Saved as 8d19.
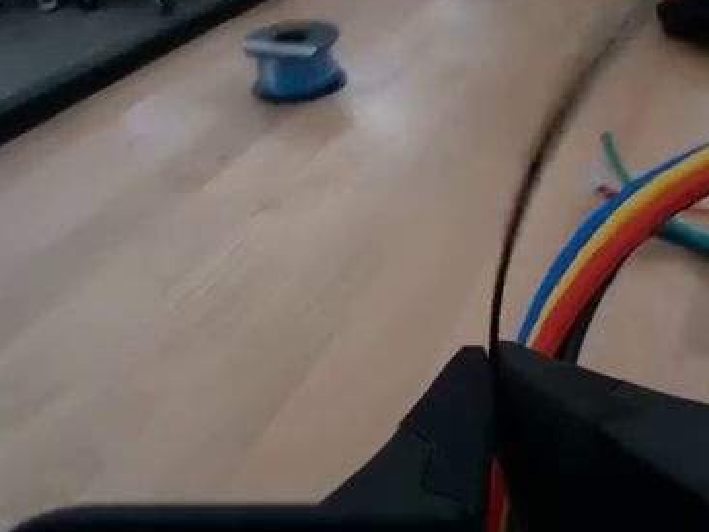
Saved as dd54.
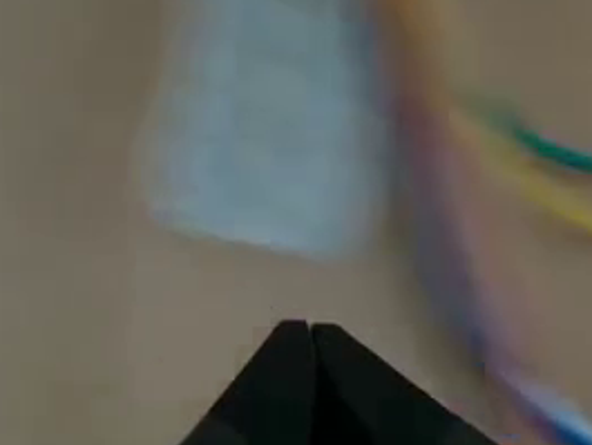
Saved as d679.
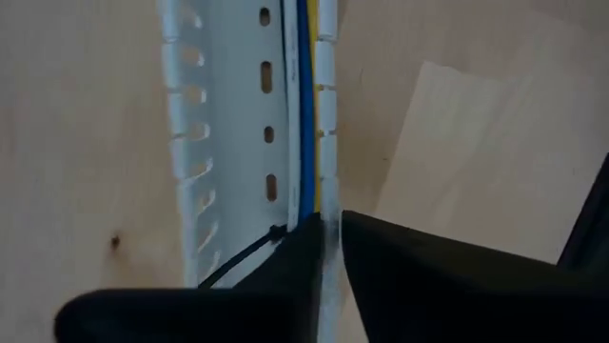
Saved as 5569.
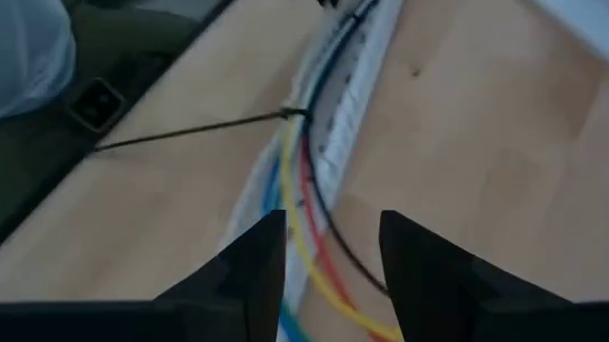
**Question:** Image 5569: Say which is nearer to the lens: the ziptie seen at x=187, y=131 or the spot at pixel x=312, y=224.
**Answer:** spot at pixel x=312, y=224

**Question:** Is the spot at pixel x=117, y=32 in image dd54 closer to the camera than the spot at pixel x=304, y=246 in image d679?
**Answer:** no

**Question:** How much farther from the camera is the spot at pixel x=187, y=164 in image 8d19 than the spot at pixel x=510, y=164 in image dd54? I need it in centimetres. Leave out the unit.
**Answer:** 15

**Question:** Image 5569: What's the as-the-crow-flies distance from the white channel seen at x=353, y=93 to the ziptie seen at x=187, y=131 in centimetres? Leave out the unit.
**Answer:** 17

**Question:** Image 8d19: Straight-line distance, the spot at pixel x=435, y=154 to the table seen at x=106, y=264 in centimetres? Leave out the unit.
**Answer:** 18

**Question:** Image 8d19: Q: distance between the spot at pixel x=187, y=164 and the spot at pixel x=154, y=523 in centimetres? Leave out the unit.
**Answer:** 37

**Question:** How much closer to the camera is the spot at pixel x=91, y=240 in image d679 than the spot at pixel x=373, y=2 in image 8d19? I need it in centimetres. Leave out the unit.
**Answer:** 44

